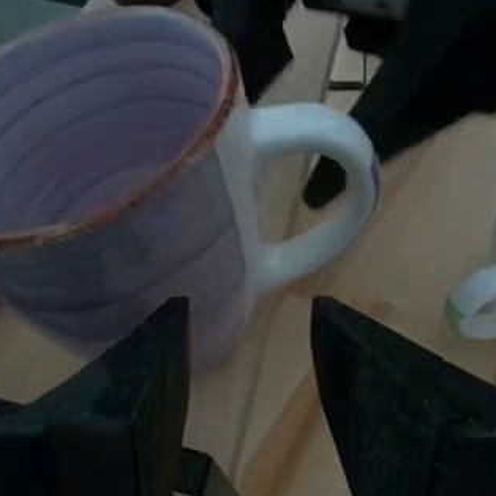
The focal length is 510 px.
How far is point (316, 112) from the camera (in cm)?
12.8
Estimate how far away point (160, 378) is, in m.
0.072
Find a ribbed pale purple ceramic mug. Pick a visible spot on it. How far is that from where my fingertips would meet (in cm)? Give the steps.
Where the fingertips would meet: pixel (257, 324), depth ~ 11.0 cm
Ribbed pale purple ceramic mug: pixel (97, 147), depth ~ 16.0 cm
Ahead = object depth - fingertip depth = 16.0 - 11.0 = 5.0 cm
Right of the fingertips ~ -4.6 cm
Down from the fingertips ~ -4.6 cm
Straight-line distance = sqrt(ahead**2 + right**2 + down**2) = sqrt(5.0**2 + (-4.6)**2 + (-4.6)**2) = 8.2 cm
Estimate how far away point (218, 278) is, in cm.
12.9
